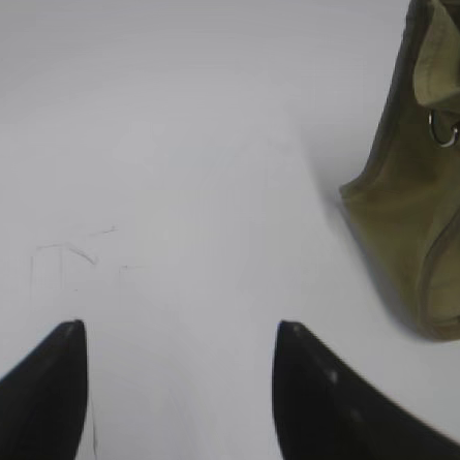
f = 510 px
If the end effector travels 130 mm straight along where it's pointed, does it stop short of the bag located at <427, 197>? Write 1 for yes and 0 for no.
1
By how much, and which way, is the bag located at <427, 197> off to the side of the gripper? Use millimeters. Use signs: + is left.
-148
